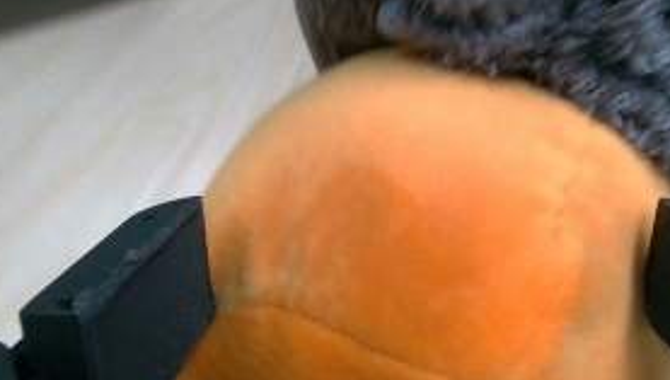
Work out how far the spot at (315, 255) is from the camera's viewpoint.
Its depth is about 8.9 centimetres.
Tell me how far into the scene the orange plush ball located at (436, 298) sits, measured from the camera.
Its depth is about 8.2 centimetres.
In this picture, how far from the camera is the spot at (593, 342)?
Somewhere near 8.2 centimetres.
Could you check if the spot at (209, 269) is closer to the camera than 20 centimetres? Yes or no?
yes
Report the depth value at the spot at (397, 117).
I'd estimate 10.2 centimetres.
